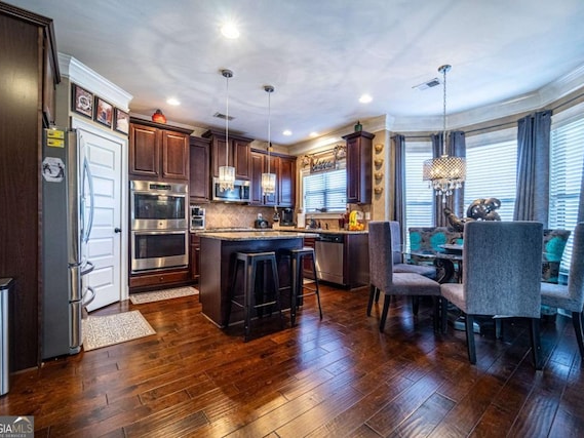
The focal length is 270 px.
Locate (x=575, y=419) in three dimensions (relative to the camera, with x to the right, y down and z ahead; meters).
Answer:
(1.56, 1.11, 1.46)

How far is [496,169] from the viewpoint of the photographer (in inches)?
150

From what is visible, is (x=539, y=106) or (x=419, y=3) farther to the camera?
(x=539, y=106)

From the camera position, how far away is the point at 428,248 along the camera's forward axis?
3765 mm

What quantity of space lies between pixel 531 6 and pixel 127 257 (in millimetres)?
5041

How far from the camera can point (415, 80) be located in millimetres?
3223

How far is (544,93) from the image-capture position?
334 cm

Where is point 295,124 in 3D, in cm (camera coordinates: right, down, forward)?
(6, -170, 485)

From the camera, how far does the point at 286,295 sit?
3257 mm

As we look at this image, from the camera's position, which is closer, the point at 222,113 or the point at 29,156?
the point at 29,156

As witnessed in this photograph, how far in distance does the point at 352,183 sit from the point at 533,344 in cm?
323

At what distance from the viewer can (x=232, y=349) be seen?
2314mm

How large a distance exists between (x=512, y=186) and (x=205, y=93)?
4.39 m

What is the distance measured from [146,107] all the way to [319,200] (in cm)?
347

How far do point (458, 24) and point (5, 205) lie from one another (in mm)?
3759

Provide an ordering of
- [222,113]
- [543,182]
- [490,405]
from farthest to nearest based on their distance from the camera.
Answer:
1. [222,113]
2. [543,182]
3. [490,405]

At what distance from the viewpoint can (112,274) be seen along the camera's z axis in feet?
11.8

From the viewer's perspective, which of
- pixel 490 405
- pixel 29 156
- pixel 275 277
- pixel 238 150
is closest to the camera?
pixel 490 405

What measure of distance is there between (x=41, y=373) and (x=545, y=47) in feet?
16.7

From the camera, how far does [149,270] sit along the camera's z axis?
401cm

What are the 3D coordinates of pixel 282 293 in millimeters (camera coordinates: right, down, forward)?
(-109, 899, 3227)

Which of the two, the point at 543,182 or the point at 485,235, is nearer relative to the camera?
the point at 485,235

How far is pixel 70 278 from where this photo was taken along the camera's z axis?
217cm
